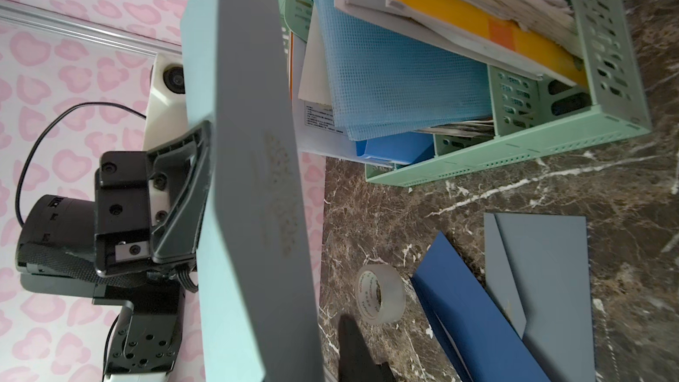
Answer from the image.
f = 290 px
<question>fingertips—the envelope at 535,247 distance?</question>
<answer>Looks like 35.0 cm.</answer>
<question>Is the target, the green rack at 607,117, left or right of where the fingers are?</question>
<answer>Right, judging by the image.</answer>
<question>Robot, how far forward along the approach axis is the green rack at 607,117 from your fingertips?</question>
<answer>16.5 cm.</answer>
<question>wrist cam says up or down from the tool axis for the green rack at 607,117?</question>
<answer>Needs to go up.</answer>
